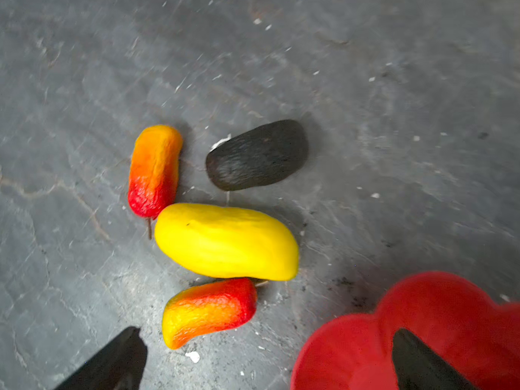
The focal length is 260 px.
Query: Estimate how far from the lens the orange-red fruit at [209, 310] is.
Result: Approximately 20.1 cm
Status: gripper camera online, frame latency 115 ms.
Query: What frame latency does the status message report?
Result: 115 ms
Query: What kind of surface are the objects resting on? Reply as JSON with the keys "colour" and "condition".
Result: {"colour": "grey", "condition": "scuffed and speckled"}
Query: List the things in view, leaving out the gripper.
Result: two orange-red fruits, a yellow fruit, a dark oblong object, a red container
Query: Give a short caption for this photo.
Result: Toy-like fruits beside a red container
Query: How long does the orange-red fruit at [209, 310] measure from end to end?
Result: Approximately 7.9 cm
